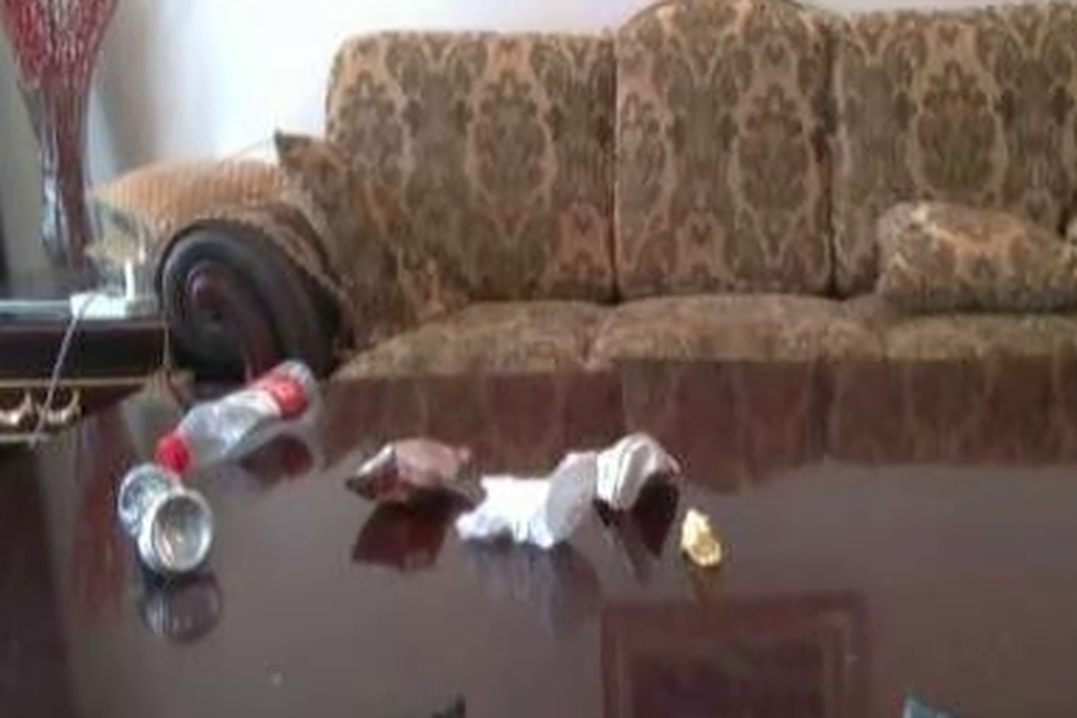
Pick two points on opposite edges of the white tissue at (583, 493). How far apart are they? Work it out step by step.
Actual size: about 20.5 cm
Opposite edges: (457, 531), (678, 466)
Apparent size = sqrt((678 - 457)^2 + (531 - 466)^2) = 230 px
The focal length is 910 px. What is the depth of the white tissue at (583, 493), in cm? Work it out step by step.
Depth = focal length * actual size / apparent size = 910 * 20.5 / 230 = 81.1 cm
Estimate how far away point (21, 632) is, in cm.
67.8
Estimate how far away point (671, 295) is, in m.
2.229
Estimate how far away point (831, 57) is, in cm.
222.8
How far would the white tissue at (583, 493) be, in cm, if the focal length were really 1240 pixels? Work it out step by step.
Depth = focal length * actual size / apparent size = 1240 * 20.5 / 230 = 110.5 cm
